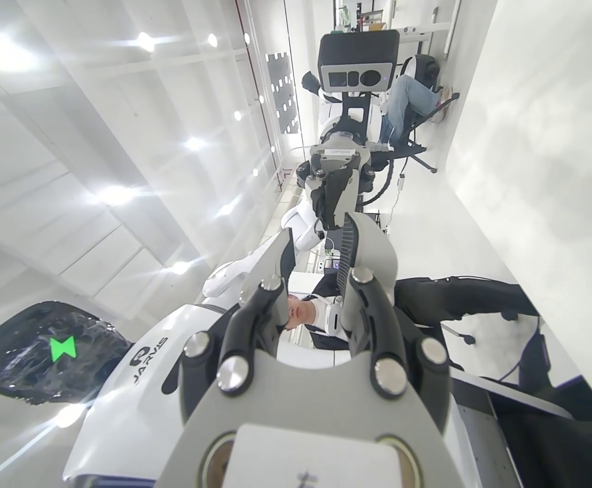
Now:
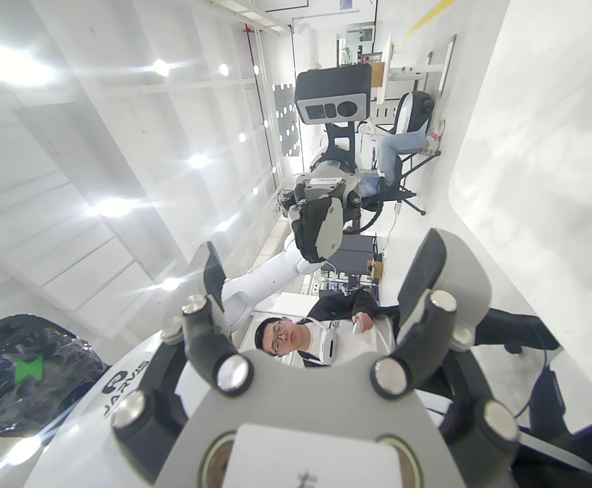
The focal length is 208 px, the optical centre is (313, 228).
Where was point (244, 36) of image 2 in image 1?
[232, 1]
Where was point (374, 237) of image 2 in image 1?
[377, 214]
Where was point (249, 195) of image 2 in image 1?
[249, 177]
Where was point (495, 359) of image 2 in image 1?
[492, 326]
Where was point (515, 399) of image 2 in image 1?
[509, 361]
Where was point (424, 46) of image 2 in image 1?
[428, 1]
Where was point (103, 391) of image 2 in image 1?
[131, 364]
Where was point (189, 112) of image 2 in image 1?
[180, 90]
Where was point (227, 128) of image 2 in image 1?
[221, 107]
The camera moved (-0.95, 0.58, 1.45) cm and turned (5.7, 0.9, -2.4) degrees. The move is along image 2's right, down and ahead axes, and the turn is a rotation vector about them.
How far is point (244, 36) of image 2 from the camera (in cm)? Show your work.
In image 1: (232, 1)
Lens distortion: small
Corrected for the turn = (232, 1) rotated by (-5.7, -0.9, 2.4) degrees = (244, 38)
Shift in y = 38 - 36 = 2 px, too small to triangulate
Estimated depth ≈ 527.7 cm
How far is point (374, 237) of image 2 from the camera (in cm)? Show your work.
In image 1: (377, 214)
Lens distortion: small
Corrected for the turn = (377, 214) rotated by (-5.7, -0.9, 2.4) degrees = (373, 237)
Shift in x = 373 - 374 = -1 px, too small to triangulate
Estimated depth ≈ 515.2 cm
